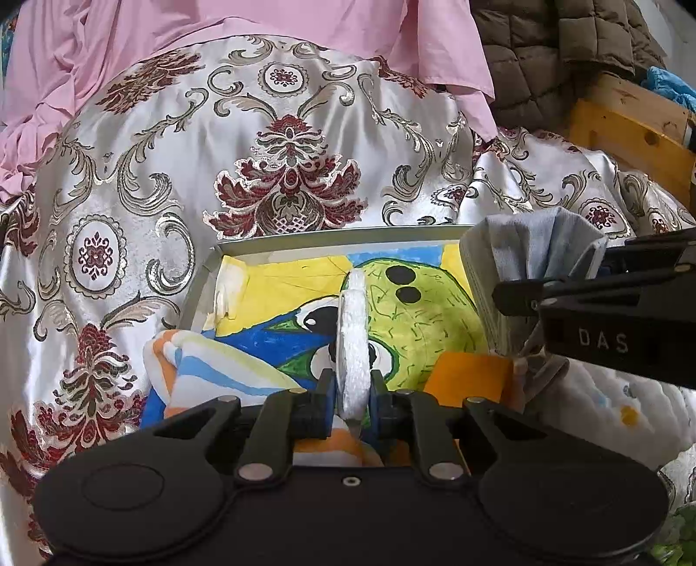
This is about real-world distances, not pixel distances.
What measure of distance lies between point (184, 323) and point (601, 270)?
262mm

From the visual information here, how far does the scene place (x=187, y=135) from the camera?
280mm

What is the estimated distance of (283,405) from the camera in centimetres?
9.2

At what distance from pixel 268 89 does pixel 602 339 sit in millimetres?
407

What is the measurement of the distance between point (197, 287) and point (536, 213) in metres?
0.244

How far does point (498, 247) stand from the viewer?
17.2cm

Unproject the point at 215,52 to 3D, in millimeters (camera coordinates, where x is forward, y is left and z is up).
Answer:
(337, 197, 357)

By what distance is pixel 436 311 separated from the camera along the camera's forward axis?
0.837 ft

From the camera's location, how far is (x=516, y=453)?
0.061 meters

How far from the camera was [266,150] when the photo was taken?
30.9 centimetres

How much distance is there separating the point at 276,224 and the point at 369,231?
100 mm

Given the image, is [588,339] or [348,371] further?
[348,371]

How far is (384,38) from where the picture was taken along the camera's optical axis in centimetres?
56.8

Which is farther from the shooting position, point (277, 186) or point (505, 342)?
point (277, 186)

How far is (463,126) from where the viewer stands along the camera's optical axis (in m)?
0.418

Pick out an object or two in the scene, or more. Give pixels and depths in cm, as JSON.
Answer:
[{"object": "tray", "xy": [209, 279], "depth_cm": 25.5}]

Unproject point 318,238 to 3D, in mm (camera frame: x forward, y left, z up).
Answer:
(290, 30, 55)

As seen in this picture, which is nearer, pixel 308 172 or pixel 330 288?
pixel 330 288
